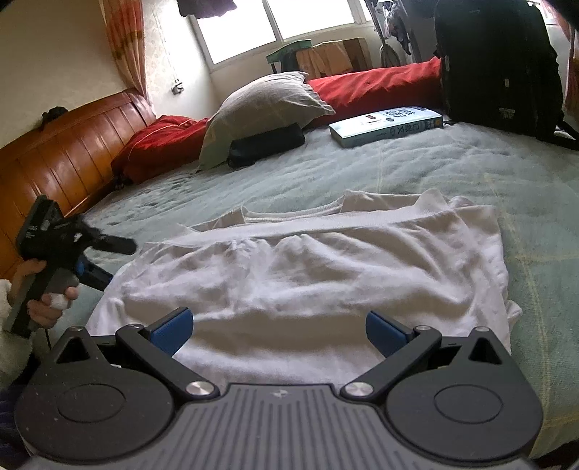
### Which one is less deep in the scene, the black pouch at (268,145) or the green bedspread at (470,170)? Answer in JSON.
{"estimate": "green bedspread"}

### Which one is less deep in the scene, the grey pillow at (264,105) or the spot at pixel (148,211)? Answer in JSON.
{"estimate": "spot at pixel (148,211)"}

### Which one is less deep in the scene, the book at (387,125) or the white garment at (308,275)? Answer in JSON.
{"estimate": "white garment"}

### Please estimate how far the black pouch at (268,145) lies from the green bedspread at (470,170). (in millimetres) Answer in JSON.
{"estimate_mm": 500}

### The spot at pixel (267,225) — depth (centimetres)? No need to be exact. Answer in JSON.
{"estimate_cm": 33}

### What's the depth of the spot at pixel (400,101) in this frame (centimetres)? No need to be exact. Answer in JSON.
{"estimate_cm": 67}

